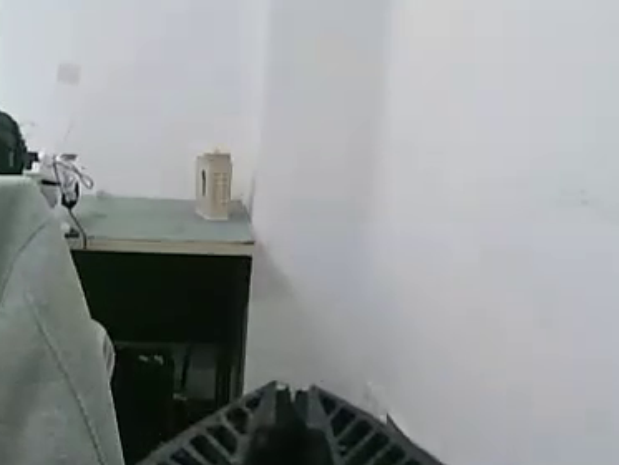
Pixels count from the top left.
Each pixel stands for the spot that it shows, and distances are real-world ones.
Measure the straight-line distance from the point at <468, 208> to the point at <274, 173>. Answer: 103 cm.
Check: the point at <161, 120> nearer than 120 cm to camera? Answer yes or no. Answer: No.
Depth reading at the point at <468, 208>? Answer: 104 cm.
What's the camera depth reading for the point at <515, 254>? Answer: 93 cm.
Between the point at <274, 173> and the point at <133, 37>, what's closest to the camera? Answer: The point at <274, 173>.
